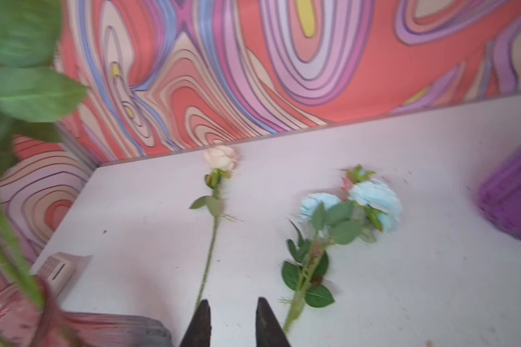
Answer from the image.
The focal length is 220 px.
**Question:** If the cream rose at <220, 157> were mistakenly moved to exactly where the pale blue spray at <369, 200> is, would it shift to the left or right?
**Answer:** right

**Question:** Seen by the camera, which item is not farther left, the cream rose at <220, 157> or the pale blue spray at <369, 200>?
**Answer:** the pale blue spray

